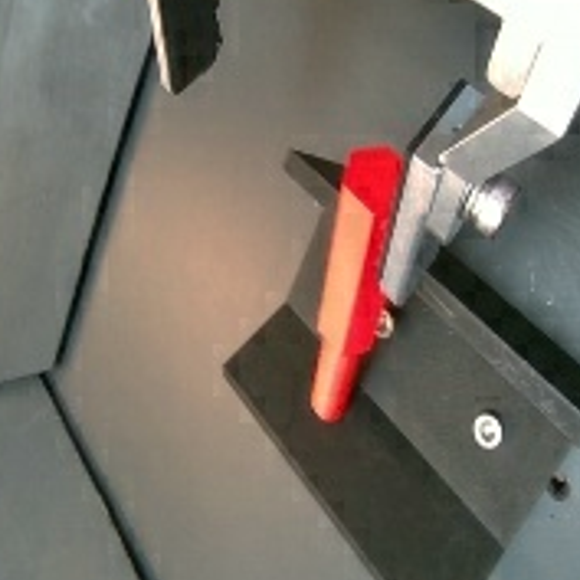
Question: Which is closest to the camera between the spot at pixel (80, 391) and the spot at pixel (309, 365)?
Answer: The spot at pixel (309, 365) is nearer.

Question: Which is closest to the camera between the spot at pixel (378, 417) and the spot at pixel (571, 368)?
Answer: The spot at pixel (571, 368) is nearer.

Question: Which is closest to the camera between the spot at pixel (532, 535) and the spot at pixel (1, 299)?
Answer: The spot at pixel (532, 535) is nearer.

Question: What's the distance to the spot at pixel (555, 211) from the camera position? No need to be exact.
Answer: I'd say 19 cm.

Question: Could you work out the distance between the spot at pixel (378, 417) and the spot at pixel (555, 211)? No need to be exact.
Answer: Roughly 9 cm.

